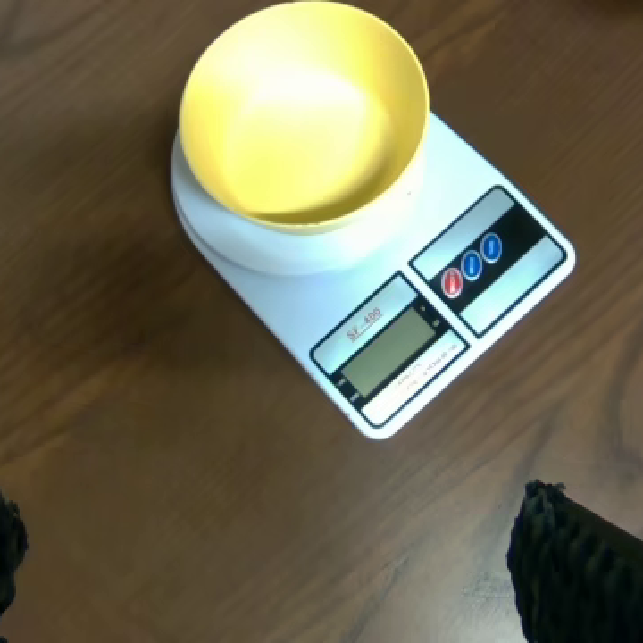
<question>The pale-yellow bowl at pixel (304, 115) sits on which side of the fingers, left or right?</question>
<answer>right</answer>
<question>What's the lateral misalignment of the scale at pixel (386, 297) relative to the jaws?</question>
<answer>right by 0.063 meters</answer>
<question>Distance the end effector must still advance to come level with the scale?</question>
<answer>around 0.217 meters</answer>
<question>Along the viewing direction, how far away is the pale-yellow bowl?</question>
<answer>around 0.318 meters</answer>
<question>In the camera on the hand, the pale-yellow bowl is how much up or down from the gripper center line?</question>
<answer>up by 0.034 meters</answer>
